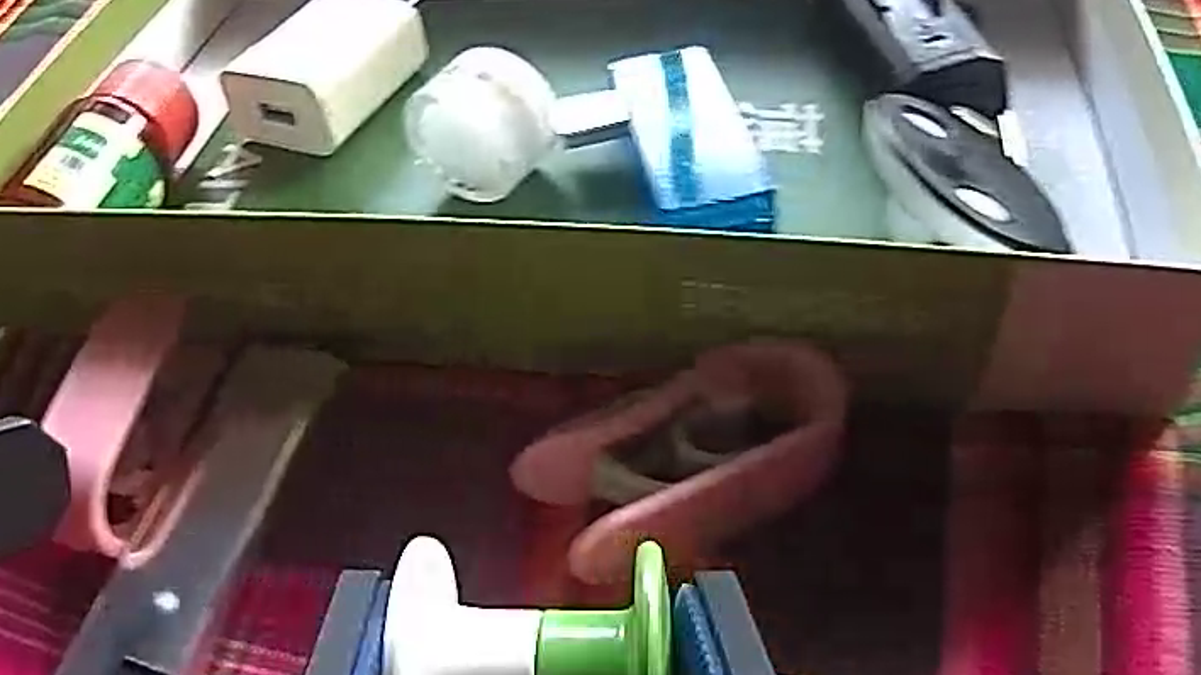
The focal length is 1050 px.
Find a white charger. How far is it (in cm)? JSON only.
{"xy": [326, 70], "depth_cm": 22.3}
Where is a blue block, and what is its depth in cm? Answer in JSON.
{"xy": [704, 146], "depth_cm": 19.0}
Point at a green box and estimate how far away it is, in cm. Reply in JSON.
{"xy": [586, 316], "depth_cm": 16.6}
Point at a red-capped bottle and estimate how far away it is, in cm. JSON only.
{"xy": [114, 146], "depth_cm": 20.5}
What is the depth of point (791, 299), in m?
0.153
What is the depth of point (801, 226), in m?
0.195
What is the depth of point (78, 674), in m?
0.143
